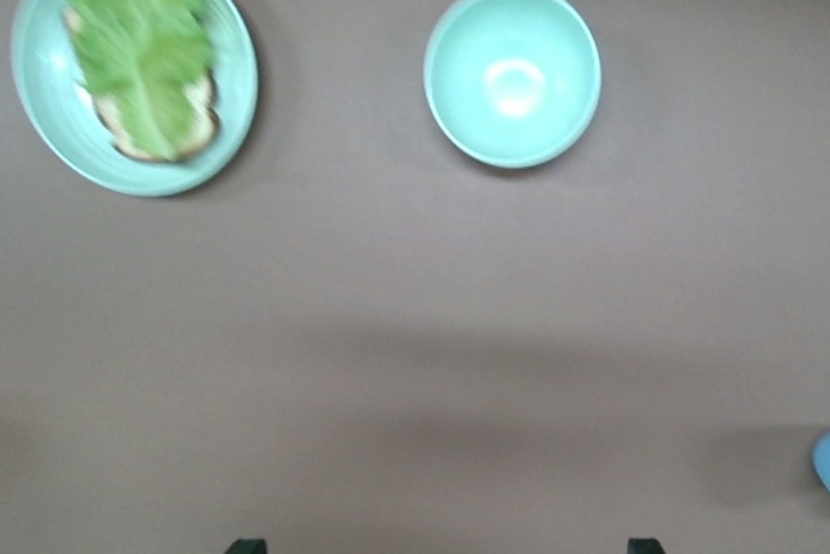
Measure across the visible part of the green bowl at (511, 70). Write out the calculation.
Actual size ≈ 13.7 cm
Opposite edges: (425, 74), (599, 74)
Size in pixels = 599 − 425 = 174 px
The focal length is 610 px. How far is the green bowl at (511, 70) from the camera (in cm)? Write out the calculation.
Depth = focal length × actual size / size in pixels = 610 × 13.7 / 174 = 48.0 cm
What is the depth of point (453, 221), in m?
0.540
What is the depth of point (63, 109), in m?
0.516
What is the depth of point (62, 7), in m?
0.503
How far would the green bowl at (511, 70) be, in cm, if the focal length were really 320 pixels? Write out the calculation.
Depth = focal length × actual size / size in pixels = 320 × 13.7 / 174 = 25.2 cm
